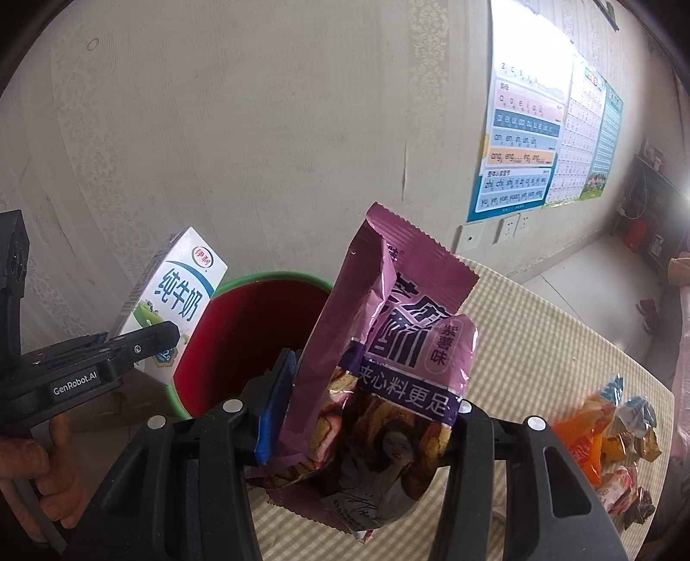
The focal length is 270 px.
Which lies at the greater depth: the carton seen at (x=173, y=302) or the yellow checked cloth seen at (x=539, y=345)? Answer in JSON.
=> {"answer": "yellow checked cloth"}
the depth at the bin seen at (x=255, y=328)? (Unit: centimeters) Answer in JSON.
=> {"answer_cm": 41.6}
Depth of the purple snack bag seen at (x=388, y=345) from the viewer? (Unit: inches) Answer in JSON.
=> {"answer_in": 3.2}
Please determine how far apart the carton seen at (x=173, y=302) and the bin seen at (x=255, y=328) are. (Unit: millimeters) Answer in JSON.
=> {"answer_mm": 266}
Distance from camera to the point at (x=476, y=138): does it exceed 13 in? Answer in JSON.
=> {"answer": true}
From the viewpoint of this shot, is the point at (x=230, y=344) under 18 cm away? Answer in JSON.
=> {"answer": false}
